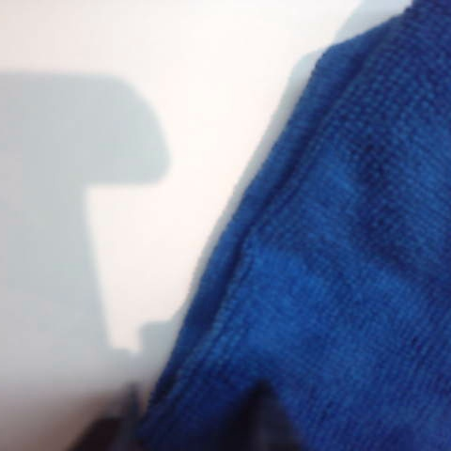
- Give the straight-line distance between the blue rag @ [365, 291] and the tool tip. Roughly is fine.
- 5 centimetres.
